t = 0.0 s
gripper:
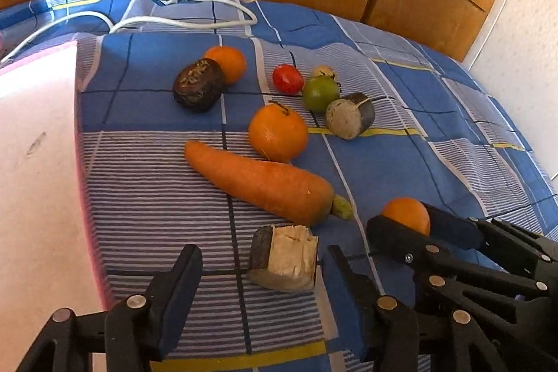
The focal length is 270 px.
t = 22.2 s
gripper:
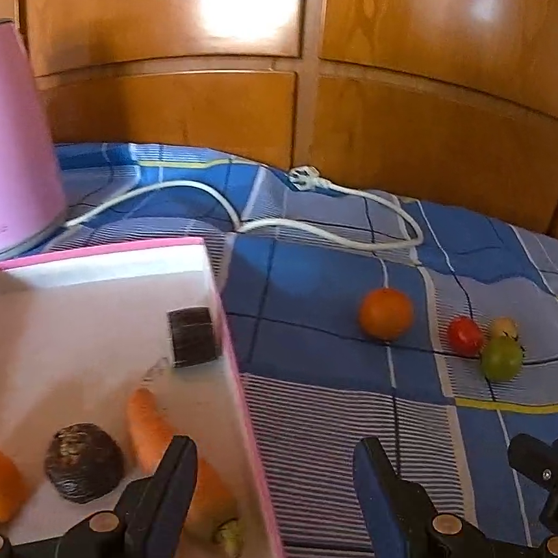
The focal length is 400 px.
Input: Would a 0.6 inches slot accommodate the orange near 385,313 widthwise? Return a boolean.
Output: false
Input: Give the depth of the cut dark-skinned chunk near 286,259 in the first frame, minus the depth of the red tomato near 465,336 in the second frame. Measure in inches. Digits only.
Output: -6.1
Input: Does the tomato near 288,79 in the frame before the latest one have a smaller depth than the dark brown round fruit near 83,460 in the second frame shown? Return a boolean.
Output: false
